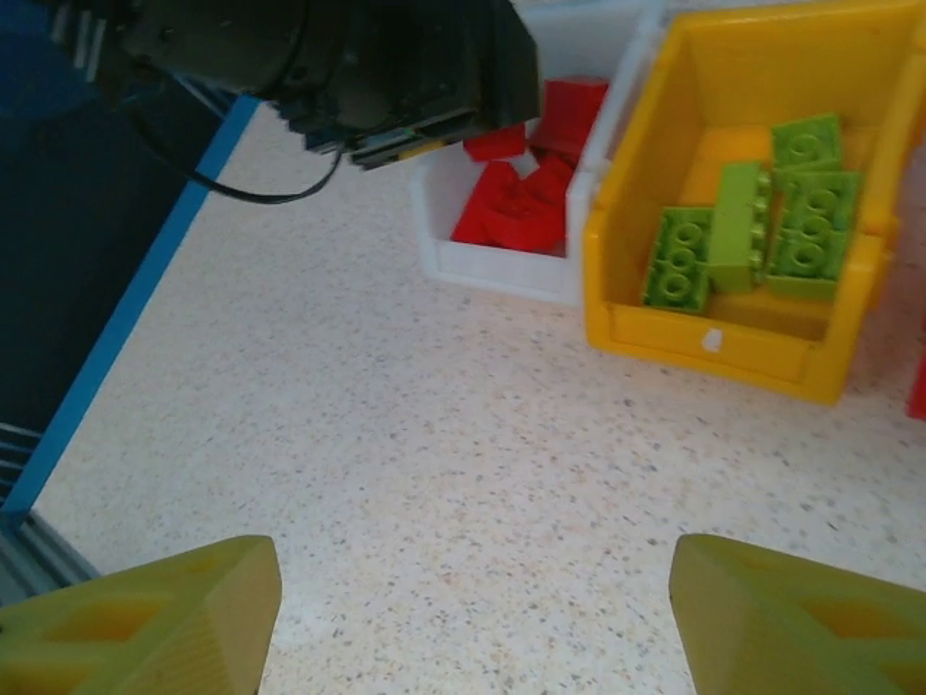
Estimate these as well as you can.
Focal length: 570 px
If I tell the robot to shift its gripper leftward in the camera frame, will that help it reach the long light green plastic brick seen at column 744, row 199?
no
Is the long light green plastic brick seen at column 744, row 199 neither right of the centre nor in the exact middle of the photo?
no
